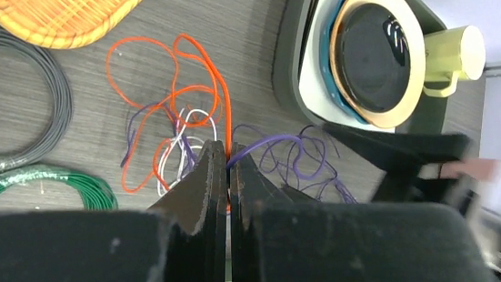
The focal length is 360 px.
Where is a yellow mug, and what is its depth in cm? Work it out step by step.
Position in the image: (455, 51)
Edges: (454, 28), (454, 92)
Size in the image = 92 − 28 = 64 px
Actual size ≈ 9.7 cm
Depth = focal length × actual size / size in the image = 360 × 9.7 / 64 = 54.6 cm
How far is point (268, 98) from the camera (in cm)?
46.4
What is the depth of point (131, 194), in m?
0.36
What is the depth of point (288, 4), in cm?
46.6
